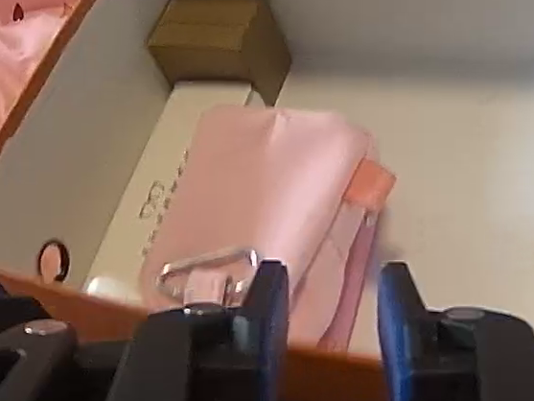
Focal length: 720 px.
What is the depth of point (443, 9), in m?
0.37
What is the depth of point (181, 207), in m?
0.31
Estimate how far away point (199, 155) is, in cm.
32.5
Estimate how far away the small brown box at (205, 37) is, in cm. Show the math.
Real size ≈ 8.0 cm
Opposite edges: (153, 27), (290, 54)
Size in pixels = √((290 − 153)² + (54 − 27)²) = 140 px
Distance from the camera = focal length × real size ÷ size in pixels = 720 × 8.0 ÷ 140 = 41.1 cm
